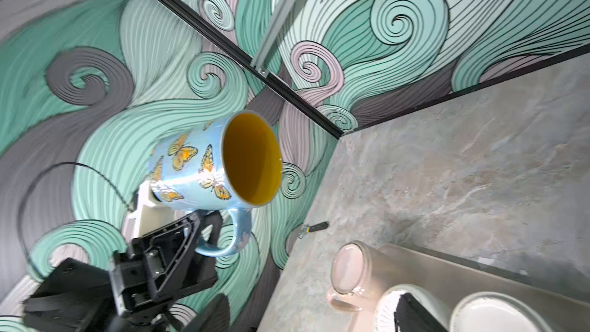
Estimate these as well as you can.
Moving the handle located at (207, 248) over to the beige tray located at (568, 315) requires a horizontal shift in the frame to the right.
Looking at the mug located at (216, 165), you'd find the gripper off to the right in this shot.
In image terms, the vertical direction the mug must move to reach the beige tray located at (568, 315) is down.
